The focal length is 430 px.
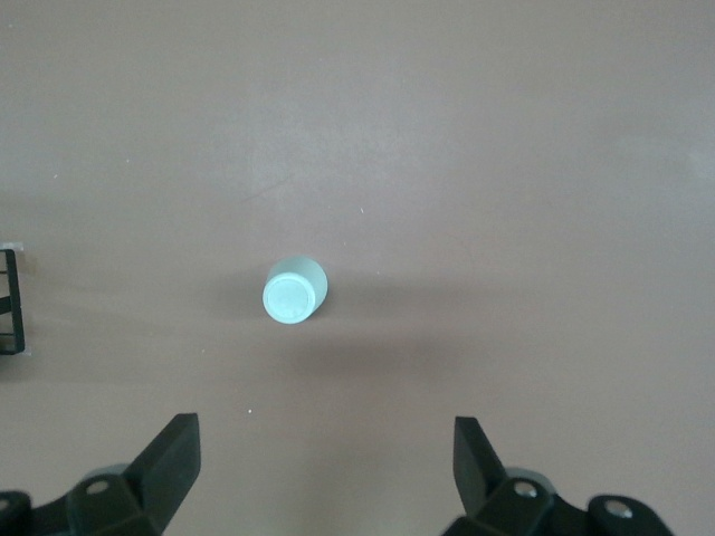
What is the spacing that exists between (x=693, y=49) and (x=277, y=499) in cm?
77.7

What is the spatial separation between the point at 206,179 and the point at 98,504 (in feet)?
1.536

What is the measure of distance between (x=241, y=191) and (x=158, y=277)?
5.95 inches

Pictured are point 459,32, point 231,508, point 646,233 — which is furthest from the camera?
point 231,508

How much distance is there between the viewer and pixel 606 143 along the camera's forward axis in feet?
1.738

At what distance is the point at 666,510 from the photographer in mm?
606

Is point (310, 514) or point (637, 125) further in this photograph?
point (310, 514)

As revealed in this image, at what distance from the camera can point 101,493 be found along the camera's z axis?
0.343 feet

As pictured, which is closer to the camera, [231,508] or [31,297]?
[31,297]

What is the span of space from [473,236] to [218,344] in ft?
1.150

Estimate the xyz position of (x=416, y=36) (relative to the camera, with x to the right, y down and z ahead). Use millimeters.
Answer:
(66, -275, 505)

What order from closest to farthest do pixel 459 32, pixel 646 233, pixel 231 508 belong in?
pixel 459 32 → pixel 646 233 → pixel 231 508

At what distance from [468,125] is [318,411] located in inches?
16.09

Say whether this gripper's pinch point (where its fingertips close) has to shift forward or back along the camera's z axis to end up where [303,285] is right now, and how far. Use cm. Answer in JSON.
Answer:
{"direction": "forward", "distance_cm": 29.4}

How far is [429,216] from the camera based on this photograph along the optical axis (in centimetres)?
53.6

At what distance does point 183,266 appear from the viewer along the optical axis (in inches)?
21.07

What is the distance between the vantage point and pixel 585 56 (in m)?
0.514

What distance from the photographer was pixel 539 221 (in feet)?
1.776

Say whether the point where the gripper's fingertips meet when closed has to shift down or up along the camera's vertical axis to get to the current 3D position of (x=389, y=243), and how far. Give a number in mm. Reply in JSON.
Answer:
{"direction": "up", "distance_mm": 92}

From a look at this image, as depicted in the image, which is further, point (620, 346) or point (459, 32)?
point (620, 346)

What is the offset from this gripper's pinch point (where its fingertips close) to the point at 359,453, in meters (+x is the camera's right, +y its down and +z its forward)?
(0.009, 0.188, 0.415)

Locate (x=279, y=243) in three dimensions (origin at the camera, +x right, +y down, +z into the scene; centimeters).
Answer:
(-9.9, -3.2, 53.5)

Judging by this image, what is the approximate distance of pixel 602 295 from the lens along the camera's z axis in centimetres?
55.8

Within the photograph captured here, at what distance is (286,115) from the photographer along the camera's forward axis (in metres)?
0.513

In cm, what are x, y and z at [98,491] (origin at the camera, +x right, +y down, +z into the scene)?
(-6.3, 5.3, 10.2)

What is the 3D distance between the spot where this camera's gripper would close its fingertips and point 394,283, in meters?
0.389

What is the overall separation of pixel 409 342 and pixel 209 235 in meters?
0.285
